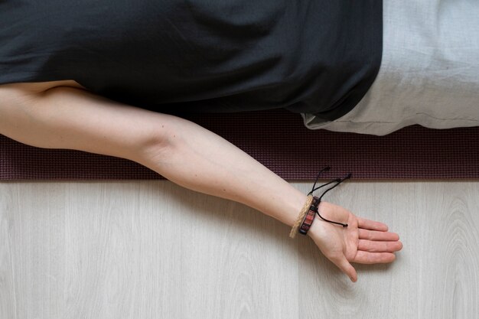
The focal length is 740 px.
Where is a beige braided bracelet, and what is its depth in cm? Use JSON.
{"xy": [301, 216], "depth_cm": 125.7}
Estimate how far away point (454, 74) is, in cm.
112.8
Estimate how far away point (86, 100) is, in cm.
117.8
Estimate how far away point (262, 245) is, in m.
1.34
